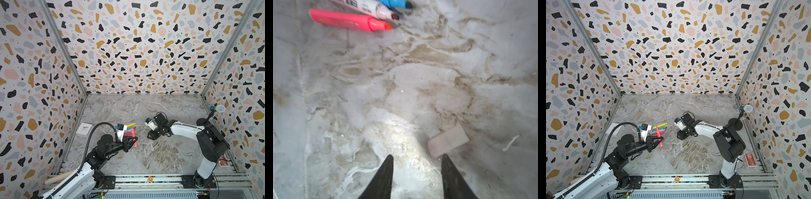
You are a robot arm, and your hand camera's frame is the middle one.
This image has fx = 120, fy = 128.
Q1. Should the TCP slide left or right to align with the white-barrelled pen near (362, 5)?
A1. I'm going with left.

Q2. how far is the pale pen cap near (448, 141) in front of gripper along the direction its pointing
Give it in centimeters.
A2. Roughly 2.1 centimeters ahead of the tips.

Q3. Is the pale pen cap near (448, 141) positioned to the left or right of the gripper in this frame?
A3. My answer: right.

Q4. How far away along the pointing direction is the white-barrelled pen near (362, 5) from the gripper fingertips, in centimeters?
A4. The white-barrelled pen near (362, 5): 9.2 centimeters.

